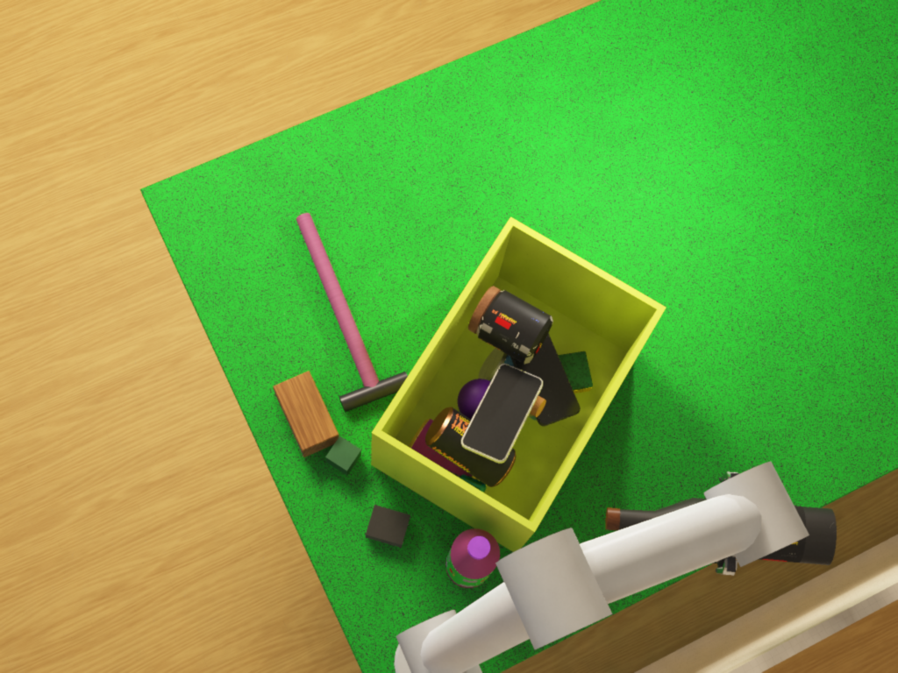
(1) If you measured straight from the cube near (x=343, y=456) to the can near (x=452, y=448) with a ruler, what would you get?
Solution: approx. 20cm
(2) If you measured straight from pixel (x=675, y=71) to the jar near (x=510, y=324) with a ruler, what would you get?
Solution: approx. 66cm
(3) If you measured straight from pixel (x=537, y=364) to the phone near (x=502, y=413) with a ruler, what would you get?
Solution: approx. 11cm
(4) If you measured straight from pixel (x=644, y=591) to pixel (x=464, y=456) with a ruler, what would you get?
Solution: approx. 36cm
(5) If you measured straight from pixel (x=338, y=295) to pixel (x=557, y=397) with a ruler, what would you get?
Solution: approx. 39cm
